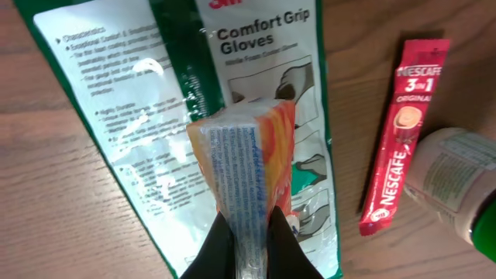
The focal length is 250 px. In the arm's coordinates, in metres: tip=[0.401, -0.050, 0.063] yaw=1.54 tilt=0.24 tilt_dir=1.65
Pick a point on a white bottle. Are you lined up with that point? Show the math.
White bottle: pixel (450, 184)
Going straight down, the gripper lands at: (245, 230)
Offset right in the image ≈ 0.145 m
Offset up in the image ≈ -0.023 m (as if seen from straight overhead; perspective puts the point's pixel above the landing spot)
Image right, in the arm's axes = (cos(yaw), sin(yaw)) = (cos(1.54), sin(1.54)) = (0.031, 1.000)
Image up, in the arm's axes = (-sin(yaw), cos(yaw)) = (-1.000, 0.031)
Move = offset right × image right + offset up × image up = 0.145 × (0.031, 1.000) + (-0.023) × (-1.000, 0.031) = (0.027, 0.144) m
Goal = tip + move = (0.401, -0.050) + (0.027, 0.144) = (0.428, 0.094) m
Distance to move = √(0.027² + 0.144²) = 0.147 m
Lined up (within 0.02 m)? 0.147 ≥ 0.02, so no
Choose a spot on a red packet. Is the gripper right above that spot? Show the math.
Red packet: pixel (417, 73)
Going straight down, the gripper lands at: (245, 230)
Offset right in the image ≈ 0.128 m
Offset up in the image ≈ 0.045 m
Image right, in the arm's axes = (cos(yaw), sin(yaw)) = (cos(1.54), sin(1.54)) = (0.031, 1.000)
Image up, in the arm's axes = (-sin(yaw), cos(yaw)) = (-1.000, 0.031)
Move = offset right × image right + offset up × image up = 0.128 × (0.031, 1.000) + 0.045 × (-1.000, 0.031) = (-0.041, 0.129) m
Goal = tip + move = (0.401, -0.050) + (-0.041, 0.129) = (0.360, 0.079) m
Distance to move = √((-0.041)² + 0.129²) = 0.135 m
Lined up (within 0.02 m)? 0.135 ≥ 0.02, so no
